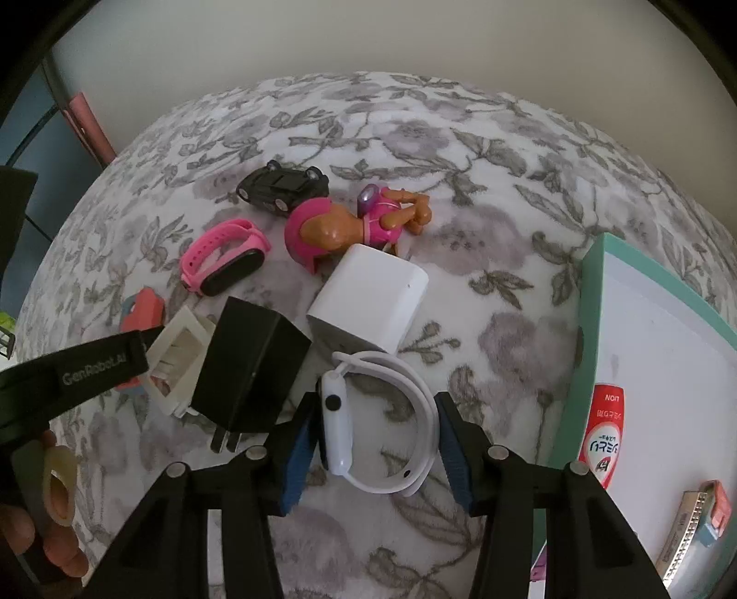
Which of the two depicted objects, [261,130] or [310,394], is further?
[261,130]

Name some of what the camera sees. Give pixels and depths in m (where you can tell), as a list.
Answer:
- black toy car (283, 187): 0.157 m
- pink watch (226, 263): 0.148 m
- white charger block (369, 300): 0.121 m
- harmonica (684, 535)
- white smartwatch (369, 424): 0.125 m
- teal-rimmed white tray (585, 323): 0.118 m

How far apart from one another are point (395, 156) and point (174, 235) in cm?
19.8

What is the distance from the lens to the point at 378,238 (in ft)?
0.472

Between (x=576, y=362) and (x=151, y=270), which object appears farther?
(x=151, y=270)

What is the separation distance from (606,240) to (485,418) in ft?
0.409

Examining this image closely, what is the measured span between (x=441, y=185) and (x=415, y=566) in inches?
8.87

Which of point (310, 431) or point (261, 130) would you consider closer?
point (310, 431)

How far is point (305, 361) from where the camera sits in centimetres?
13.9

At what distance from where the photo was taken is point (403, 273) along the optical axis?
4.89 inches

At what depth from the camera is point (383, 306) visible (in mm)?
119

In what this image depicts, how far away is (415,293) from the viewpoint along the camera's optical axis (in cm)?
12.3

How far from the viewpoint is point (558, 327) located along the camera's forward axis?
0.133 m

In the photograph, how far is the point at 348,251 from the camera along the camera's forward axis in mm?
134

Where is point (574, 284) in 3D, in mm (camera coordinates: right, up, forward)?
(123, 25, 141)

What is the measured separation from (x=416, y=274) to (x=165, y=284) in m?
0.184

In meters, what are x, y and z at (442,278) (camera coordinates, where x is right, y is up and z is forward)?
(0.038, 0.025, 0.151)

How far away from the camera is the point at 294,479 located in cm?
7.3
